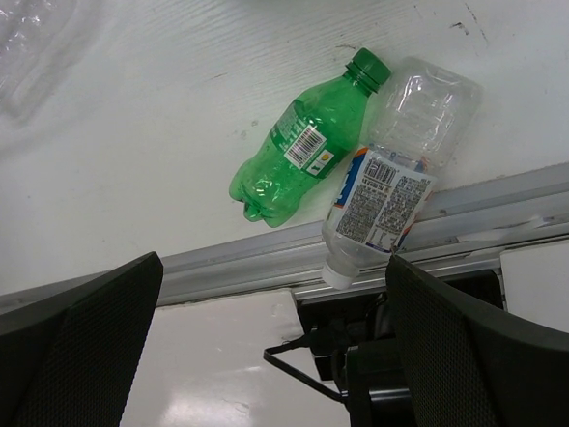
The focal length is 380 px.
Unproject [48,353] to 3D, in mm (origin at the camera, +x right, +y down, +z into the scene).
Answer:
(-52, 31, 82)

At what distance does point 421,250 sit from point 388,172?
140 mm

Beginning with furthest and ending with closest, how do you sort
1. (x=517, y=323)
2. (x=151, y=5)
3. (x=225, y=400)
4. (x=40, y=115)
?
(x=225, y=400) → (x=40, y=115) → (x=151, y=5) → (x=517, y=323)

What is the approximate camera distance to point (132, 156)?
0.386 m

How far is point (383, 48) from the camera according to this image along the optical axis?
0.997ft

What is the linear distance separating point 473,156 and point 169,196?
0.291 metres

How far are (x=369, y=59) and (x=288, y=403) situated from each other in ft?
1.296

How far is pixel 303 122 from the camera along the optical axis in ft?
0.919

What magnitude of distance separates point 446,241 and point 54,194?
42.5 centimetres

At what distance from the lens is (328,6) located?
0.301 meters

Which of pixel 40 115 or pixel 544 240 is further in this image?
pixel 40 115

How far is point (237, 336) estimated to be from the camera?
43.8 cm

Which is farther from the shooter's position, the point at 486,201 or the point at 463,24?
the point at 486,201

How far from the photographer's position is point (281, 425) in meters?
0.474

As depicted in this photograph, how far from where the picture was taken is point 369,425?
24.8cm

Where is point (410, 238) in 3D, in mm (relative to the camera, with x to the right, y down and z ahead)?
(126, 25, 377)

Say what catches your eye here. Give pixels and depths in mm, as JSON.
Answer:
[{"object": "tabletop", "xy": [125, 126], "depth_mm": 376}, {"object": "green bottle", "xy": [294, 159], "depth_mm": 288}]

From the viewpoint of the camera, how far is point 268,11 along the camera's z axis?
312 mm
